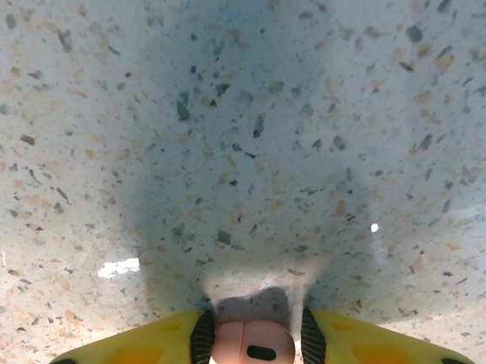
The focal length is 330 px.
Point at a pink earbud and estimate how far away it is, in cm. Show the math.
Pixel: (251, 353)
Opposite edges: (214, 360), (293, 360)
Apparent size = 293 - 214 = 79 px
Real size ≈ 2.2 cm
Depth = focal length * real size / apparent size = 330 * 2.2 / 79 = 9.2 cm
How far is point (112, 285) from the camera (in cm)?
8.7
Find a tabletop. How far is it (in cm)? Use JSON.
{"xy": [250, 124], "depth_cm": 7.0}
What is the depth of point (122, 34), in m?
0.062
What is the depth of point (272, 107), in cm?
6.8
